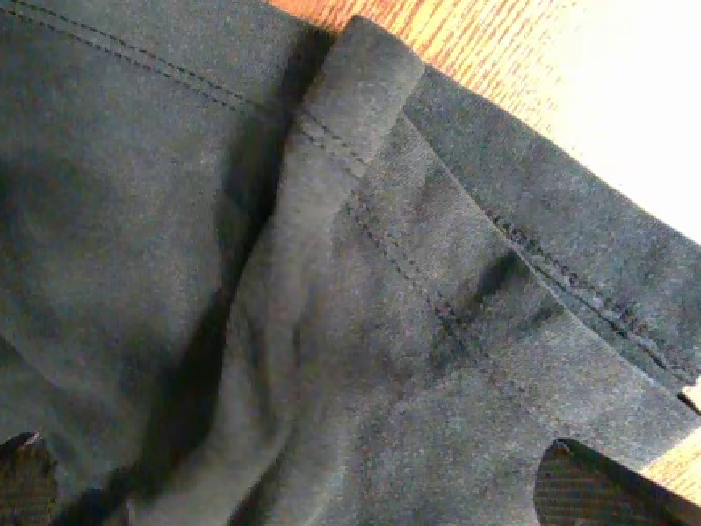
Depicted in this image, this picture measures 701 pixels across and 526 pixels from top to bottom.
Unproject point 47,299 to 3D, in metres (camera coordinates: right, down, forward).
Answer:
(-0.090, 0.011, 0.146)

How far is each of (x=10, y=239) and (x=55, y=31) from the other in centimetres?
5.9

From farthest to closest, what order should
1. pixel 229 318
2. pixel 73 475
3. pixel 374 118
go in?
pixel 73 475 → pixel 229 318 → pixel 374 118

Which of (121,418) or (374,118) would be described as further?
(121,418)

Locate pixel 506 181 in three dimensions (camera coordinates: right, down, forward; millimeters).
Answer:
(37, -19, 129)

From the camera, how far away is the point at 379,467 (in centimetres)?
15.2

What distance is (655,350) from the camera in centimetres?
13.5

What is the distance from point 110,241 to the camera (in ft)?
0.459

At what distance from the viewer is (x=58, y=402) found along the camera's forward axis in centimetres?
15.6

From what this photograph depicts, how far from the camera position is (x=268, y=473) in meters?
0.153

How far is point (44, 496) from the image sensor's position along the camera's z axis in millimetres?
86

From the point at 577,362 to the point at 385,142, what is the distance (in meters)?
0.071

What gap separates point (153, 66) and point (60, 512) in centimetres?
14.8

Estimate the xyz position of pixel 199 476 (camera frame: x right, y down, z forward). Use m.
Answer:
(-0.047, 0.066, 0.155)

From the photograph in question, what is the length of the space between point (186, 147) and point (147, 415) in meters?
0.082

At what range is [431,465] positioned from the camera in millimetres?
149

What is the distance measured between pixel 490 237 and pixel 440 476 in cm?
6.9

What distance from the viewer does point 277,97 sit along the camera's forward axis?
0.413 ft

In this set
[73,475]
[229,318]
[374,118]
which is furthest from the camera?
[73,475]

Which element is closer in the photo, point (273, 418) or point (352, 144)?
point (352, 144)

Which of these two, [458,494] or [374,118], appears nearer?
[374,118]

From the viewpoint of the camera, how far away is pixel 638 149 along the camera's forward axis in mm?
125

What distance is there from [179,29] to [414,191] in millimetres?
69
